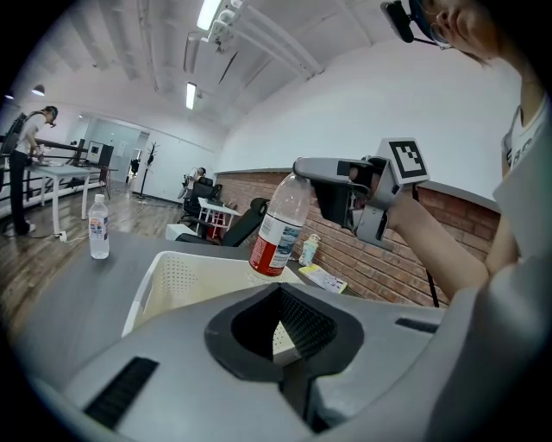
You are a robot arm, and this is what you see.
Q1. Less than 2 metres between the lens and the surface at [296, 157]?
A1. yes

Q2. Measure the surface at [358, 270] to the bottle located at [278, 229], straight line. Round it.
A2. 0.7 metres

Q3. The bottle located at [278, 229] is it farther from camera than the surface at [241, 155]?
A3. no

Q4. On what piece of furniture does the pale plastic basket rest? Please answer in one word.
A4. Table

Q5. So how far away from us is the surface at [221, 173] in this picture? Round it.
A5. 3.3 metres

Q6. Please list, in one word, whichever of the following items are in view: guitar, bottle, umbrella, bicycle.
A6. Bottle

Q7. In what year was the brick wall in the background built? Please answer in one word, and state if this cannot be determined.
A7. Indeterminable

